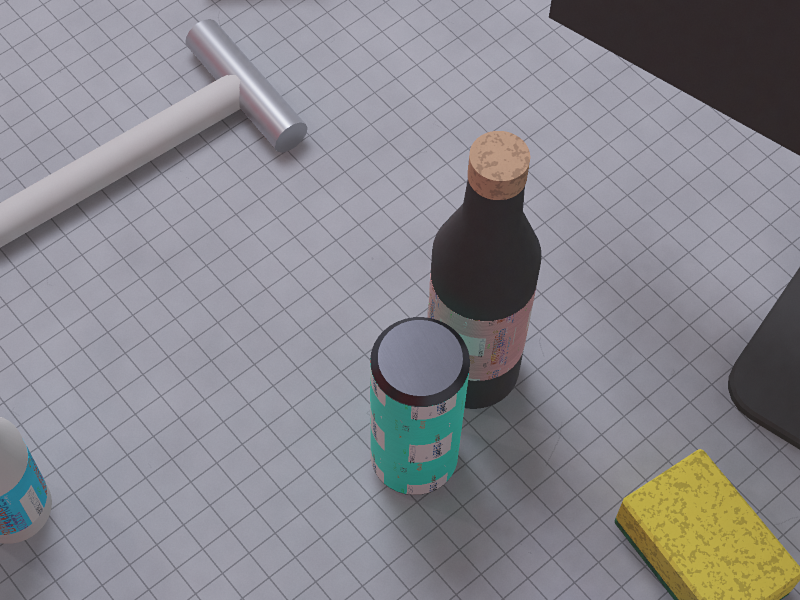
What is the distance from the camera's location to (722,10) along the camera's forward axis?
0.772m

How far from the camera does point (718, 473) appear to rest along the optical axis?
84.8cm

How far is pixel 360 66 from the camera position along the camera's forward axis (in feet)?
3.387

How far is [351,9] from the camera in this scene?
3.469ft

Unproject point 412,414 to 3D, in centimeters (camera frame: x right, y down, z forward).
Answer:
(0.7, 6.0, 77.2)

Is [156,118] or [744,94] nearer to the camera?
[744,94]

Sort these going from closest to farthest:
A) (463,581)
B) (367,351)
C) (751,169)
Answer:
(463,581) < (367,351) < (751,169)

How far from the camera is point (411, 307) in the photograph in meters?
0.939

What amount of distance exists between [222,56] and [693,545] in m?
0.455

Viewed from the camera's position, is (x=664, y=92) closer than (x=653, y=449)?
No

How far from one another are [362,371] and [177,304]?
12.8 centimetres

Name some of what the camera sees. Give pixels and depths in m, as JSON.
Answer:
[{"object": "can", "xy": [417, 404], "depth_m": 0.762}, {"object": "hammer", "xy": [163, 132], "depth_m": 0.974}]

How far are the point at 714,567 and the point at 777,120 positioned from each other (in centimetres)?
25.2

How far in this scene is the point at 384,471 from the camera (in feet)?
2.814

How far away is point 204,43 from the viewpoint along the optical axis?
1009 millimetres

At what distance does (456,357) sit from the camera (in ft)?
2.532

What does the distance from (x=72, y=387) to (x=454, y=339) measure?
26.9 centimetres

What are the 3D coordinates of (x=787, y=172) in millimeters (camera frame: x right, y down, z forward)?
(264, -87, 994)
